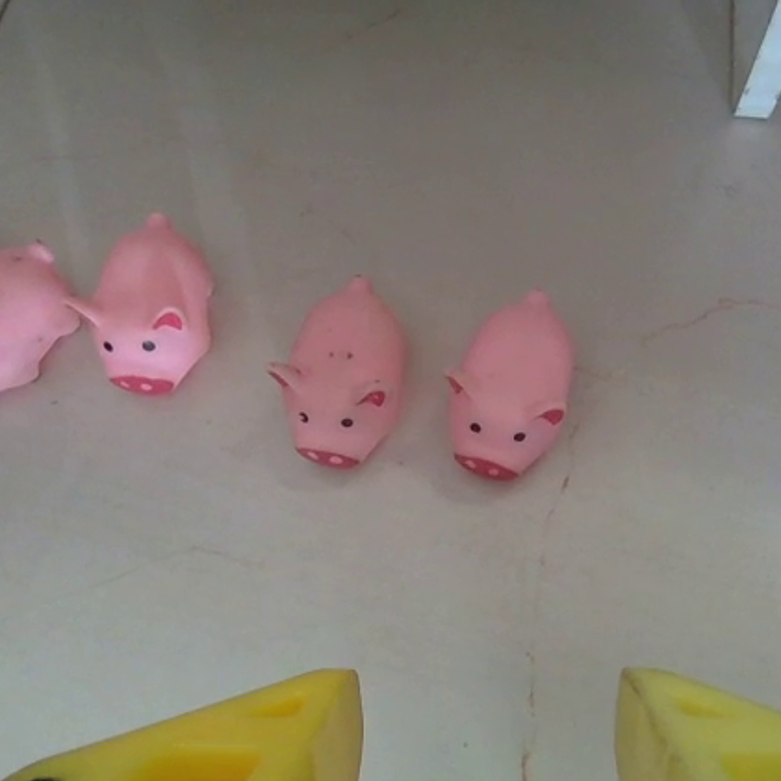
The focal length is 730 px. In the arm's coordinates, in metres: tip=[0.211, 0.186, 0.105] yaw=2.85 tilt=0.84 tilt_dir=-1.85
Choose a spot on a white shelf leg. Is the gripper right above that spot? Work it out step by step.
White shelf leg: at (772, 56)
Going straight down, the gripper lands at: (493, 717)
Offset right in the image ~ 0.085 m
Offset up in the image ~ 0.187 m
Image right, in the arm's axes = (cos(yaw), sin(yaw)) = (cos(2.85), sin(2.85)) = (-0.958, 0.287)
Image up, in the arm's axes = (-sin(yaw), cos(yaw)) = (-0.287, -0.958)
Move = offset right * image right + offset up * image up = 0.085 * (-0.958, 0.287) + 0.187 * (-0.287, -0.958) = (-0.135, -0.155) m
Goal = tip + move = (0.211, 0.186) + (-0.135, -0.155) = (0.076, 0.031) m
Distance to move = sqrt((-0.135)**2 + (-0.155)**2) = 0.206 m
Lined up (within 0.02 m)? 0.206 >= 0.02, so no
